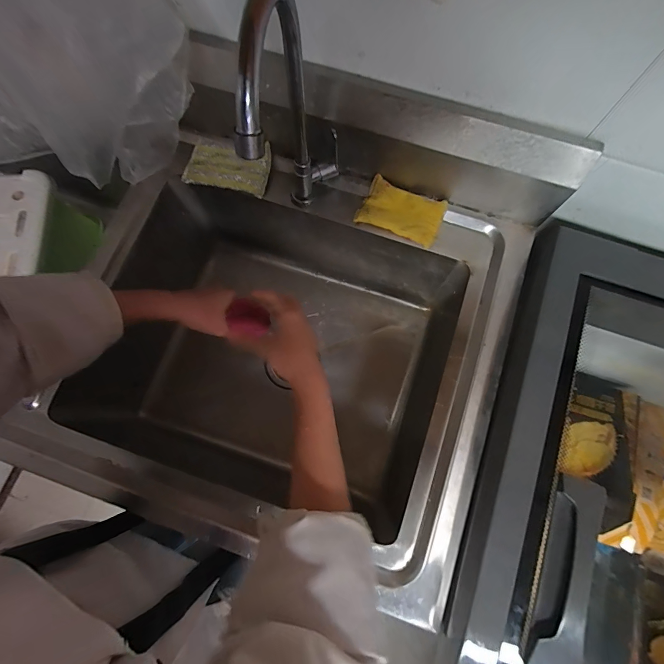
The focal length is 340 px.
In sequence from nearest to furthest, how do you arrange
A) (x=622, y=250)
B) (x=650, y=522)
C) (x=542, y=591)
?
1. (x=542, y=591)
2. (x=622, y=250)
3. (x=650, y=522)

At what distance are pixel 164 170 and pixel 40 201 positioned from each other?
28.8cm

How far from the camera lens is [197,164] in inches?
21.68

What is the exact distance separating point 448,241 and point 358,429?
39.0cm

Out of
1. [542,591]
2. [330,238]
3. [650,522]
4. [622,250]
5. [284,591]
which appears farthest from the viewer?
[650,522]

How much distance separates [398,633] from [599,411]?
0.547 metres

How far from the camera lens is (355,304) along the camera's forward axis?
0.736m

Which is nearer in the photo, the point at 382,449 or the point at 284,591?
the point at 284,591

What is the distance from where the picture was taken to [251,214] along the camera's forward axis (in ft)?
2.150

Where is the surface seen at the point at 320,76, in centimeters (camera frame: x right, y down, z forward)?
(-1.3, -31.6, 43.0)

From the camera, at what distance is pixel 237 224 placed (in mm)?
683

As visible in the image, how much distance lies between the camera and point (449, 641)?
1.252 feet

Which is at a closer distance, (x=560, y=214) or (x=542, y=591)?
(x=542, y=591)

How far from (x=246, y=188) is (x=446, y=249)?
0.329 meters

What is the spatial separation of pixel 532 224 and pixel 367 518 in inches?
22.08

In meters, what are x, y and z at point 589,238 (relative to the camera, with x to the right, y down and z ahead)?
(0.339, -0.123, 0.442)

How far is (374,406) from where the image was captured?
682 mm

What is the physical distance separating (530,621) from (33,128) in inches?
30.70

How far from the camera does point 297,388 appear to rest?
0.351 meters

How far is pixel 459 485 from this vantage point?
43.5cm

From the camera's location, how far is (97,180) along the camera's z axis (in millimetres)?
418

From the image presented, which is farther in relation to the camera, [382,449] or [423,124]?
[382,449]

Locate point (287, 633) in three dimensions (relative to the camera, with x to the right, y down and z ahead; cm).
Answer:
(-2.8, 19.4, 21.9)
